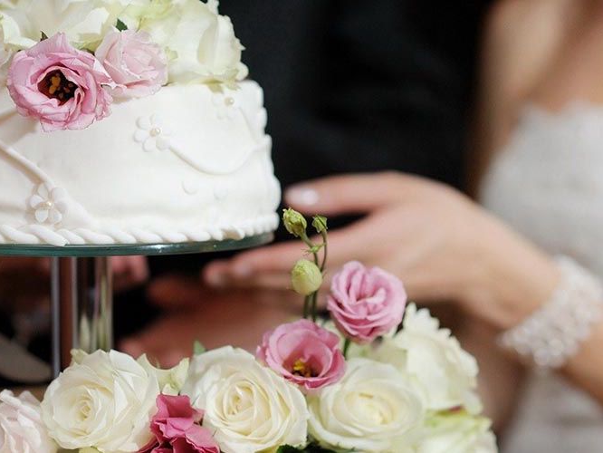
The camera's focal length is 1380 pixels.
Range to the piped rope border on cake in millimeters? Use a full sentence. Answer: The z-distance from the camera to the piped rope border on cake is 584mm.
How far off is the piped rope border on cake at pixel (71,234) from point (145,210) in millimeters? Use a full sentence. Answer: Point (145,210) and the piped rope border on cake at pixel (71,234) sit about 34mm from each other.
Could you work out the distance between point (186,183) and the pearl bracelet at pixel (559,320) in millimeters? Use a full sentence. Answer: The Euclidean distance from point (186,183) to the pearl bracelet at pixel (559,320) measures 376mm.
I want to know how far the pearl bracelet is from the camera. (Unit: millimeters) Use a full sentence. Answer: The depth of the pearl bracelet is 903mm.
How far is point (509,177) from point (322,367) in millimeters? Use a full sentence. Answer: The estimated distance from point (322,367) to point (509,177) is 538mm.
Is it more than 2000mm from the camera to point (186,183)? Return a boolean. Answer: false
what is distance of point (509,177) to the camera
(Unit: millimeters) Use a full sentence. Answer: Relative to the camera, point (509,177) sits at a depth of 1069mm.
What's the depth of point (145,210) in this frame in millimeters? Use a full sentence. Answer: Point (145,210) is at a depth of 597mm.
